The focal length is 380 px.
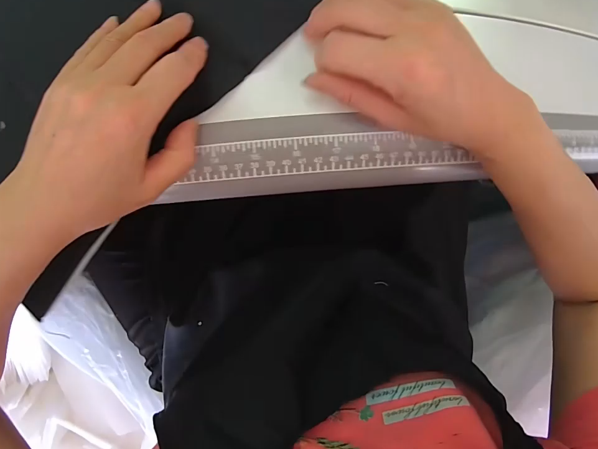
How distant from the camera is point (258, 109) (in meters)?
0.220

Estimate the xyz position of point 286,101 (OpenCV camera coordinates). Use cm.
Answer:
(-0.7, -7.3, 22.0)

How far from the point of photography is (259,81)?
0.724 ft

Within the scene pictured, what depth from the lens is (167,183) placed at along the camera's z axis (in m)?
0.202

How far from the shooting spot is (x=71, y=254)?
0.219m

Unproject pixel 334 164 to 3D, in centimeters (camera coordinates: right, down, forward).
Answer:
(2.3, -3.9, 24.2)

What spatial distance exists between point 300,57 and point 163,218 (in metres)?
0.315

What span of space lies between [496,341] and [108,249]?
0.577m

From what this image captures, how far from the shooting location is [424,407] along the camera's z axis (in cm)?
22.3

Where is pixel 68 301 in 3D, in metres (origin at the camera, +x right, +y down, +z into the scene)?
(-0.332, 0.115, 0.472)

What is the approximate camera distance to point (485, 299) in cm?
56.1

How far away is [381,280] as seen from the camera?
385 millimetres

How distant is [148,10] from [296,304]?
254 mm

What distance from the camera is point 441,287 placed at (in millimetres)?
424

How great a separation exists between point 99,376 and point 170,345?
6.11 inches

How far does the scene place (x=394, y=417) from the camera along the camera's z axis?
225 mm
